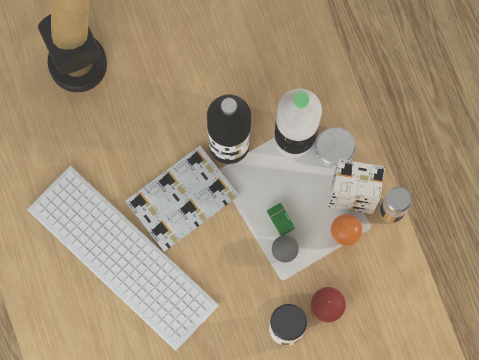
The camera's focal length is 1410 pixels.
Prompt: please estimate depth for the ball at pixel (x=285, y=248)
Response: It's roughly 2.9 metres from the lens.

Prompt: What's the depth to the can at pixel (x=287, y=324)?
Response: I'd say 2.8 metres.

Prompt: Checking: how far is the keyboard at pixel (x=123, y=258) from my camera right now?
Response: I'd estimate 2.9 metres.

